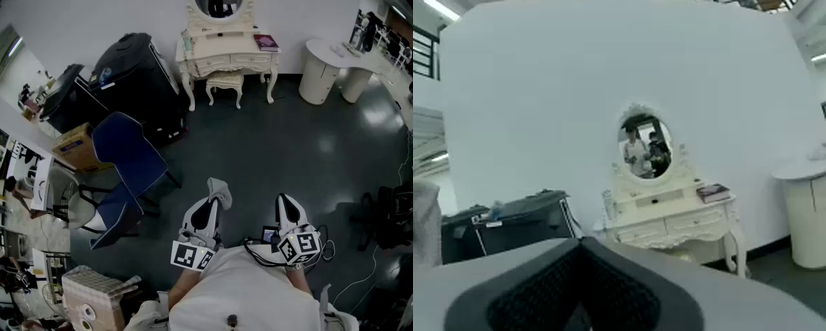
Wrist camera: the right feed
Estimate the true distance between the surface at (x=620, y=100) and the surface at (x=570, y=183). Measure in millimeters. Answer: The distance is about 873 millimeters.
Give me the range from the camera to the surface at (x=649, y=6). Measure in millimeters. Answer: Depth: 1744 millimeters.
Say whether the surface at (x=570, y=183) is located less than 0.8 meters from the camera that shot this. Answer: No
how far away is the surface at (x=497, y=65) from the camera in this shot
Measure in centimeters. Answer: About 194.6 centimeters from the camera.
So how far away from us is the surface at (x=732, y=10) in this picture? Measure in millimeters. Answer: About 1659 millimeters.
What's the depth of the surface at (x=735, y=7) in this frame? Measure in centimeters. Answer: It's 165.3 centimeters away.
